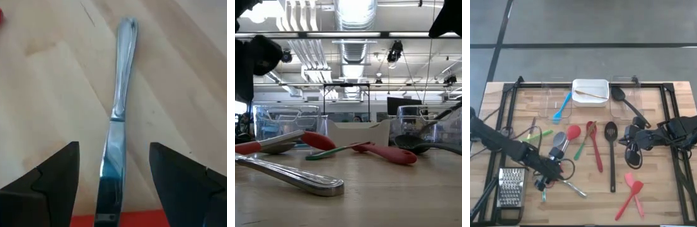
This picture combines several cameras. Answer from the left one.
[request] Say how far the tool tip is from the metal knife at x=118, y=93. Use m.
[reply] Around 0.090 meters, I'd say.
